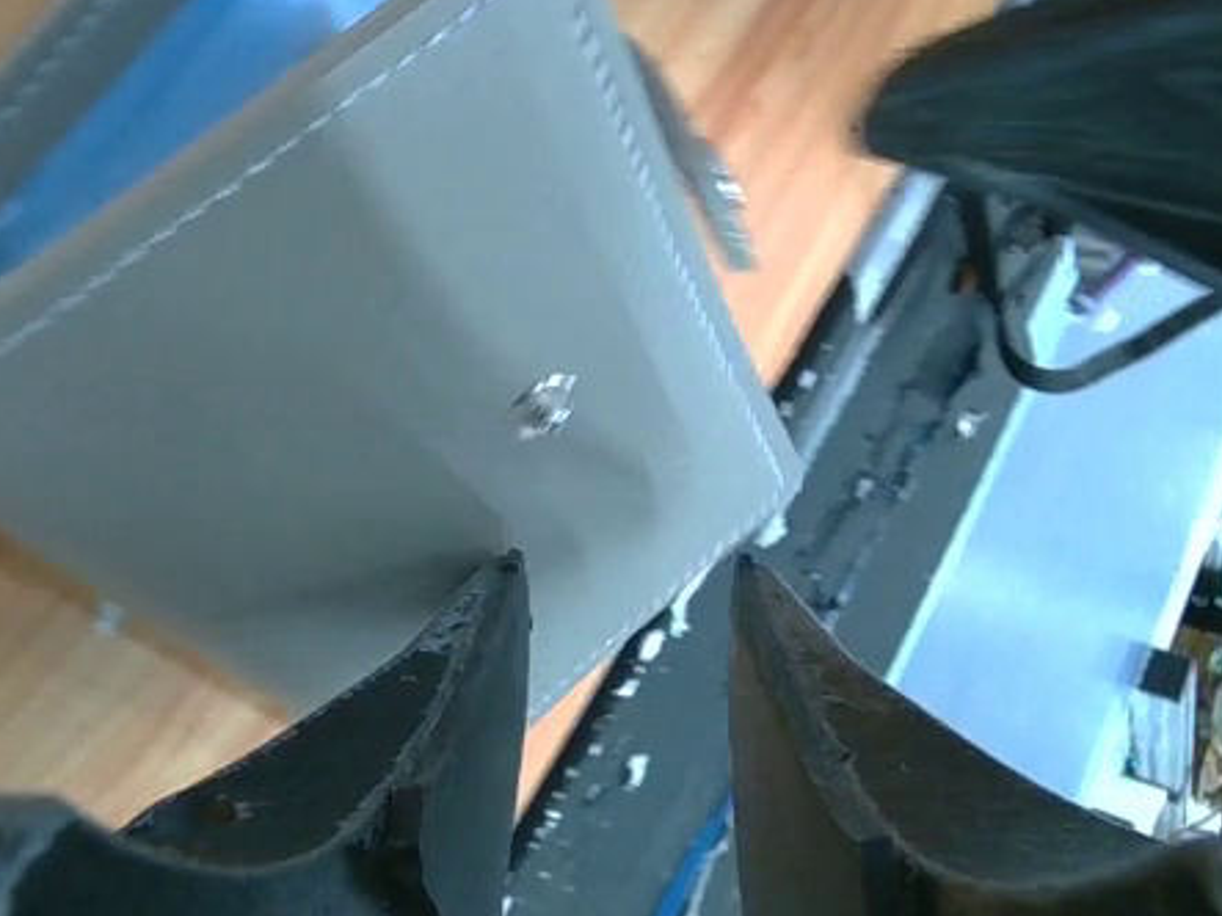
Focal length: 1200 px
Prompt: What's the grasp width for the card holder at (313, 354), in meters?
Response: Best guess: 0.100 m.

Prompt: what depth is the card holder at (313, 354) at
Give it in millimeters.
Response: The depth is 112 mm.

